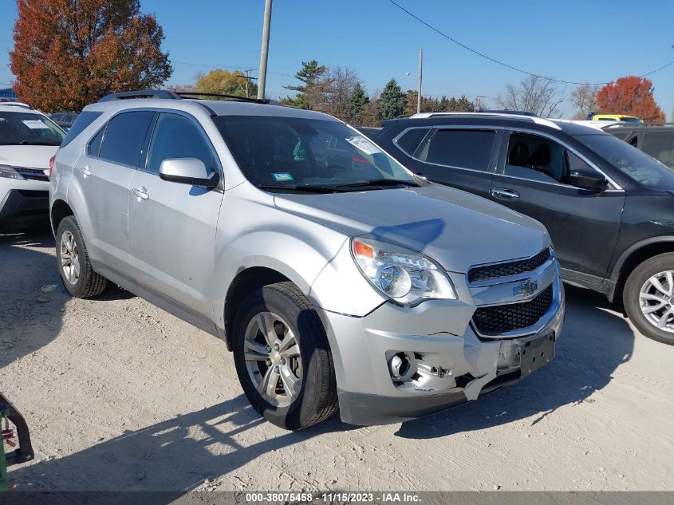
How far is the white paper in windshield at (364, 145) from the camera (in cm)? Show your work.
Edges: (351, 136), (379, 153)
Physical size ≈ 26.0 cm
Apparent size = √((379 − 351)² + (153 − 136)²) = 33 px
Focal length ≈ 580 px
Depth = focal length × physical size / apparent size = 580 × 26.0 / 33 = 457.0 cm
